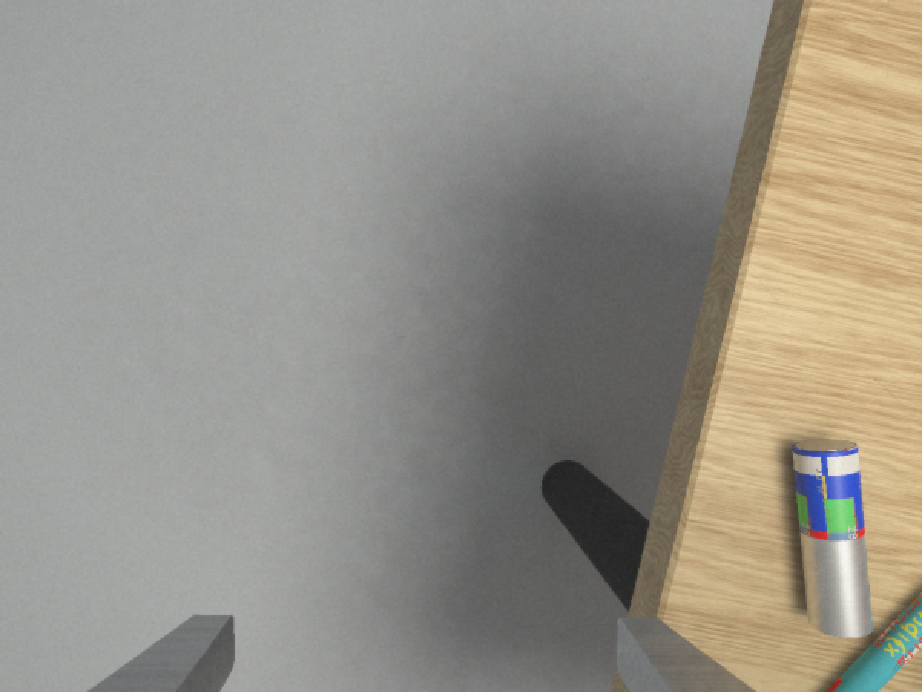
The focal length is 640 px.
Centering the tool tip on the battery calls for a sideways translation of 14.7 cm to the right.
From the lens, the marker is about 24.8 cm away.
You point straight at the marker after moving 16.9 cm to the right and 7.8 cm down.
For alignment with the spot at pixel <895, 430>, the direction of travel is right.
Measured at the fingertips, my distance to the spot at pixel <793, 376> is 19.9 cm.
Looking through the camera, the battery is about 23.4 cm away.
